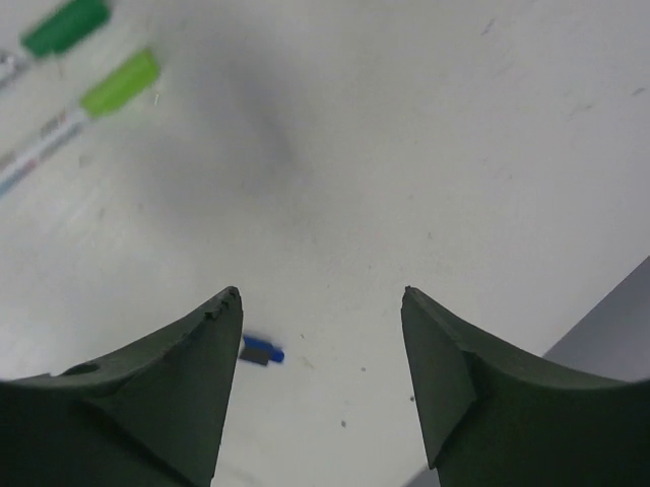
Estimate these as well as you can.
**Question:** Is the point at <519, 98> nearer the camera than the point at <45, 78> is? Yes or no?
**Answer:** No.

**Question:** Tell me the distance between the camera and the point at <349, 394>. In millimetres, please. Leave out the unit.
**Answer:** 328

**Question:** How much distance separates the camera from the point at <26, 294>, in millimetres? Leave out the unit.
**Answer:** 222

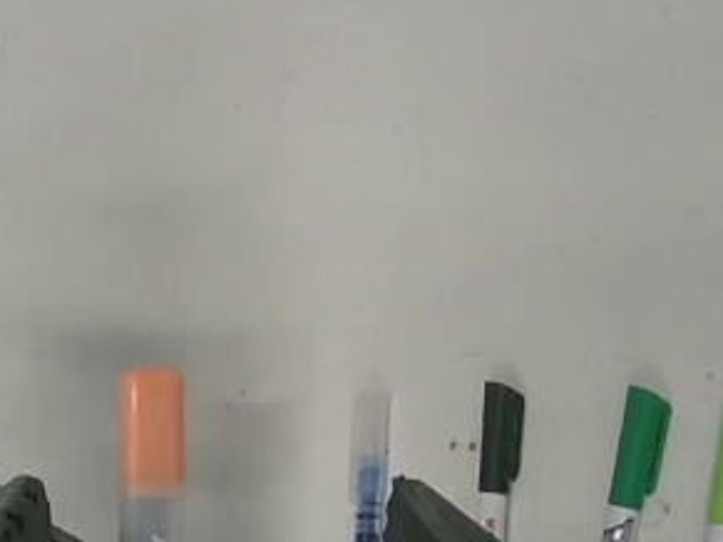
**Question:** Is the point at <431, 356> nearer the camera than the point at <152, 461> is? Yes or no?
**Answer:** No.

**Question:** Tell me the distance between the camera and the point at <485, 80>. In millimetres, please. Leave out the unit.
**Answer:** 424

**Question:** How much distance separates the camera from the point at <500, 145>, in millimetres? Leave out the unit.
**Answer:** 410

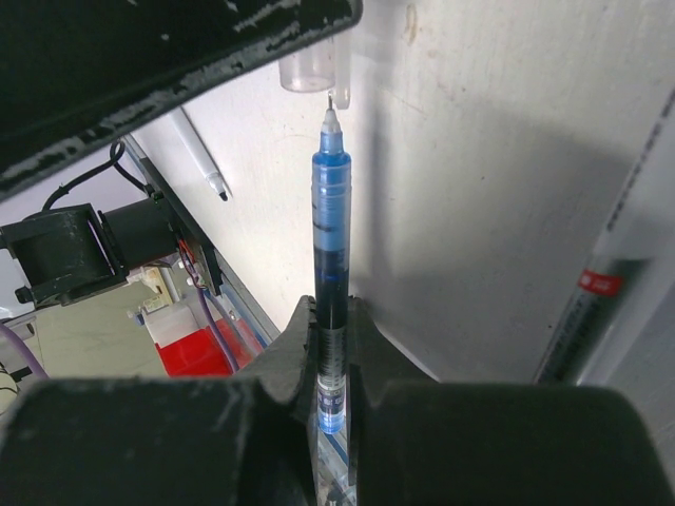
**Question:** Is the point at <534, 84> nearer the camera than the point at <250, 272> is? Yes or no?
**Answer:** Yes.

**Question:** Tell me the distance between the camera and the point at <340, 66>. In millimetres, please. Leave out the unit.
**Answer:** 100

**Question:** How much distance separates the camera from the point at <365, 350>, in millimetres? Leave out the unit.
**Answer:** 93

